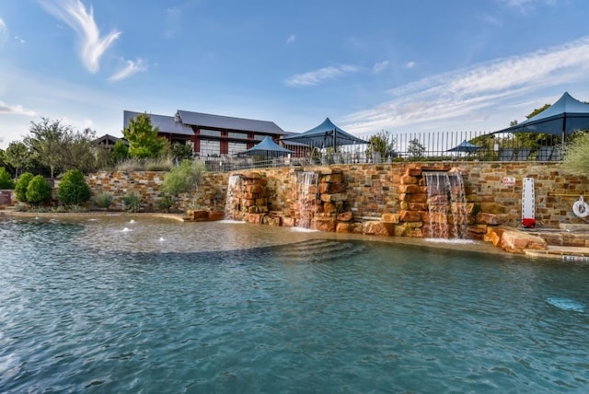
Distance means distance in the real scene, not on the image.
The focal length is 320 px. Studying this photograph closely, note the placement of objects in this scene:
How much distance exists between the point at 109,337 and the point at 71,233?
859cm

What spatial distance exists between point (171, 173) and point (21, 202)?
8.60 meters

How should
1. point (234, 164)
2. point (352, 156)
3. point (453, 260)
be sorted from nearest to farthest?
point (453, 260), point (352, 156), point (234, 164)

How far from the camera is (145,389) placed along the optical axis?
2.58m

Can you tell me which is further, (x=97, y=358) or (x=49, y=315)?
(x=49, y=315)

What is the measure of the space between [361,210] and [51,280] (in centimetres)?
942

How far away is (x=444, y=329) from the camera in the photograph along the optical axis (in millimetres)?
3699

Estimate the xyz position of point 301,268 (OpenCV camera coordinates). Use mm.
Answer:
(135, 1394, 6324)

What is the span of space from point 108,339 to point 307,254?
4778mm

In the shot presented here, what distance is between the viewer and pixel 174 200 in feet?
59.6

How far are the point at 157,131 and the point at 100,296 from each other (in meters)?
24.8

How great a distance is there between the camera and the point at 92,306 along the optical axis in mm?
4273

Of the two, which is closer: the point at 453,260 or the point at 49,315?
the point at 49,315

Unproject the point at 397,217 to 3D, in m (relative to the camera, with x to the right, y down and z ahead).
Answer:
(3.35, 0.68, 10.57)

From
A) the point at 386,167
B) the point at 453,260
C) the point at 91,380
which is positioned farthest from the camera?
the point at 386,167

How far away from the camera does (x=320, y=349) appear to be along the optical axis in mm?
3230

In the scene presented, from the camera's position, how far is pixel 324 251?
7.94 metres

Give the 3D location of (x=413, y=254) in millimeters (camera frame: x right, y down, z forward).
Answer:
(2784, 1344, 7559)

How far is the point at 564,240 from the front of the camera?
794 cm

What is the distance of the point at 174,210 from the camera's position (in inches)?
712

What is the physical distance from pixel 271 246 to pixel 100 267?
3912mm

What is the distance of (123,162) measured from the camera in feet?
69.2

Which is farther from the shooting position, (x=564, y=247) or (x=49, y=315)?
(x=564, y=247)
